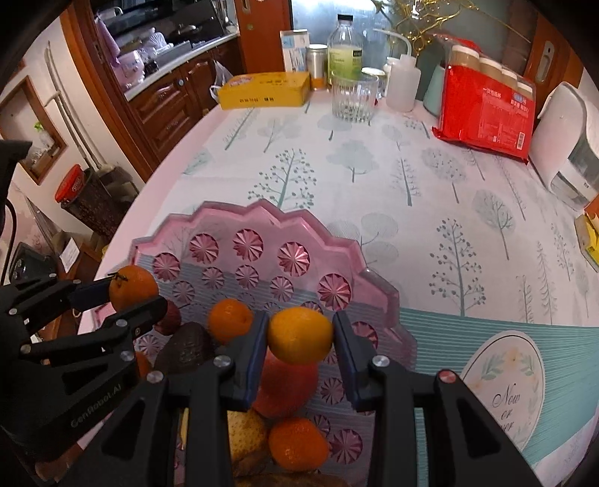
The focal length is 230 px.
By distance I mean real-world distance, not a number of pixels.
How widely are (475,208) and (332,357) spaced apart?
11.38 inches

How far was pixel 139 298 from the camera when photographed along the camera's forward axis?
122mm

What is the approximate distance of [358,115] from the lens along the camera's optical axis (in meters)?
0.339

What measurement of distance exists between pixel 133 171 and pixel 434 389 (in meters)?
1.347

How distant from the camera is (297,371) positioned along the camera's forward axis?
0.136 m

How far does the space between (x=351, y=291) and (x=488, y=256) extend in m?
0.219

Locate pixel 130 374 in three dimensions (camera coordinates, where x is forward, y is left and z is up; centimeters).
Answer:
(6.9, 7.3, -5.0)

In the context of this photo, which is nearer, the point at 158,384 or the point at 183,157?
the point at 158,384

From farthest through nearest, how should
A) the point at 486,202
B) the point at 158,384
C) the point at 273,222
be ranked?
the point at 486,202 → the point at 273,222 → the point at 158,384

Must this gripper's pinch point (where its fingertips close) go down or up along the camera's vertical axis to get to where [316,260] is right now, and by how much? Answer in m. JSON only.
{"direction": "up", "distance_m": 0.034}

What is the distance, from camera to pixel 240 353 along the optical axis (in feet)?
0.278

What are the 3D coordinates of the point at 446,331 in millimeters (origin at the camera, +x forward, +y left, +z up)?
(192, -150, -76)

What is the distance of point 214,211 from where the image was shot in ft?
0.612

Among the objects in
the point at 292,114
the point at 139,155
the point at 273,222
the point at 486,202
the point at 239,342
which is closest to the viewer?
the point at 239,342

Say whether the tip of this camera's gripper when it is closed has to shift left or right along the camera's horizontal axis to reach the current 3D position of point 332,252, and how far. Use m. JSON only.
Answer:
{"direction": "right", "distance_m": 0.023}

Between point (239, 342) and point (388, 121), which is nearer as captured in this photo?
point (239, 342)

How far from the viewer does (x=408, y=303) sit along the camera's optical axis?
8.21 inches

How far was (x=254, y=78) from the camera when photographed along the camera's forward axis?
375mm

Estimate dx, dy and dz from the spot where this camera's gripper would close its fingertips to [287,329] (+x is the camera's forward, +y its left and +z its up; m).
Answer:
(-0.025, 0.007, 0.003)

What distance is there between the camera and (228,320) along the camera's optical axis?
172mm

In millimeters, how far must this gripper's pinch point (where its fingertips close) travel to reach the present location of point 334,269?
55

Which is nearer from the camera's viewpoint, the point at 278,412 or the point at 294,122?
the point at 278,412

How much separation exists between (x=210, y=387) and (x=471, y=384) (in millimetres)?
250

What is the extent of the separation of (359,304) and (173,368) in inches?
5.95

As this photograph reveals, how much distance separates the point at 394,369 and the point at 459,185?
0.331 meters

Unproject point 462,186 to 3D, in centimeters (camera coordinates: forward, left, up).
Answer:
(27.6, -24.9, 11.0)

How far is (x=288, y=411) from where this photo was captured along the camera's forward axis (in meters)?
0.127
